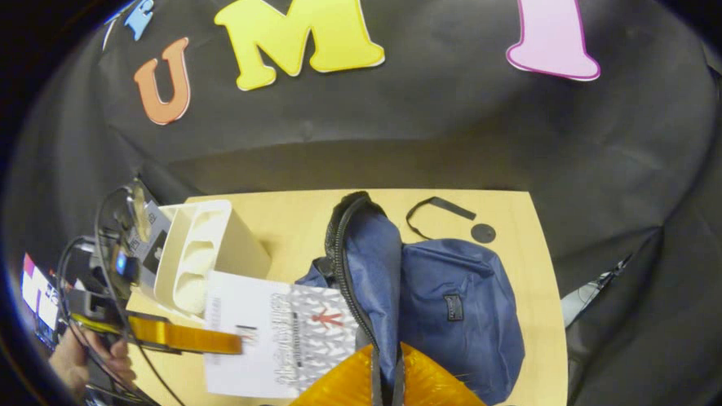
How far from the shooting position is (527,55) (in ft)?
0.948

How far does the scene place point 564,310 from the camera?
2.657 ft

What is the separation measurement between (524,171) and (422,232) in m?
0.288

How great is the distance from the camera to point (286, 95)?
520mm

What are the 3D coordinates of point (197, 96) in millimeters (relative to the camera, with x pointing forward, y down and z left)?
(547, -338, 444)

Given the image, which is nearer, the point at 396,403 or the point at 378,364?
the point at 396,403

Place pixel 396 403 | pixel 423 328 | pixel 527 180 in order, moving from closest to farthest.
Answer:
pixel 396 403
pixel 423 328
pixel 527 180

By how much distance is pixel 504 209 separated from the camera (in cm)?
54.2

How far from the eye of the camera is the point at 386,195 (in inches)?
25.50

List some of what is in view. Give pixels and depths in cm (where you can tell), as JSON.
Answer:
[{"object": "schoolbag", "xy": [456, 309], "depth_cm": 36.6}, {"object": "bookshelf", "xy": [199, 257], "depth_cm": 41.3}, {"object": "book", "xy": [277, 333]}, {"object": "loose strap", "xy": [459, 212], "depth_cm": 56.3}]

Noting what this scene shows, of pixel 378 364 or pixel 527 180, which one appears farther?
pixel 527 180

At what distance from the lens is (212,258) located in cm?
39.8

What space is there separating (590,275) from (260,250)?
3.311 feet

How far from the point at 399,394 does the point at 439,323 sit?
1.068 feet

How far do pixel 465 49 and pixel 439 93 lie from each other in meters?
0.111

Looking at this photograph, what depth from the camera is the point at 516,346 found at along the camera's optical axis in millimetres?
283

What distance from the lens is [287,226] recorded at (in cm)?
63.9

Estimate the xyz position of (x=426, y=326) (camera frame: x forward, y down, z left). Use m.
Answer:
(0.355, 0.216, -0.098)
